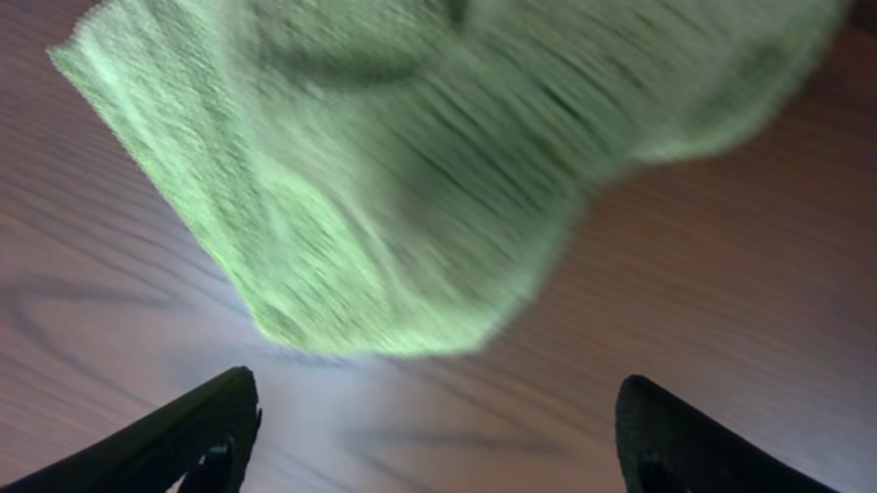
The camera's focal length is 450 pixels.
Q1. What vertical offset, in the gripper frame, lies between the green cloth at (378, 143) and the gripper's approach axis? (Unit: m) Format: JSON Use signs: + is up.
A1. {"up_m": 0.035}

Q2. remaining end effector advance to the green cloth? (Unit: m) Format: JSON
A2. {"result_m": 0.104}

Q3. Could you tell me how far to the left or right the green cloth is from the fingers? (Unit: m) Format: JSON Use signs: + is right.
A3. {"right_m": -0.022}

